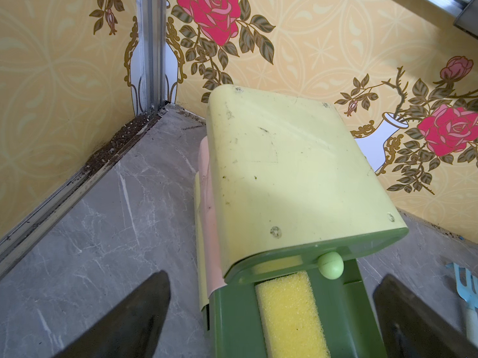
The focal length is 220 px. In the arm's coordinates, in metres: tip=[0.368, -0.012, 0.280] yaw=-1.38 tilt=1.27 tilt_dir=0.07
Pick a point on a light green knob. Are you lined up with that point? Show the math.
Light green knob: pixel (329, 262)
Spot straight below the gripper: (192, 354)
Gap right in the picture ~ 0.088 m
Gap up in the picture ~ 0.047 m
Picture right, in the arm's axes = (cos(yaw), sin(yaw)) = (cos(-1.38), sin(-1.38)) = (0.190, -0.982)
Picture up, in the arm's axes = (-sin(yaw), cos(yaw)) = (0.982, 0.190)
Move = gap right * picture right + gap up * picture up = 0.088 * (0.190, -0.982) + 0.047 * (0.982, 0.190) = (0.063, -0.077) m
Goal = tip + move = (0.368, -0.012) + (0.063, -0.077) = (0.431, -0.089) m
Length of the move = sqrt(0.063**2 + (-0.077)**2) = 0.099 m
Lined up (within 0.02 m)? 0.099 >= 0.02, so no
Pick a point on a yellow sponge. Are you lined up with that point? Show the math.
Yellow sponge: pixel (295, 341)
Spot straight below the gripper: (192, 354)
Gap right in the picture ~ 0.099 m
Gap up in the picture ~ 0.005 m
Picture right, in the arm's axes = (cos(yaw), sin(yaw)) = (cos(-1.38), sin(-1.38)) = (0.190, -0.982)
Picture up, in the arm's axes = (-sin(yaw), cos(yaw)) = (0.982, 0.190)
Move = gap right * picture right + gap up * picture up = 0.099 * (0.190, -0.982) + 0.005 * (0.982, 0.190) = (0.024, -0.096) m
Goal = tip + move = (0.368, -0.012) + (0.024, -0.096) = (0.392, -0.108) m
Length of the move = sqrt(0.024**2 + (-0.096)**2) = 0.099 m
Lined up (within 0.02 m)? 0.099 >= 0.02, so no
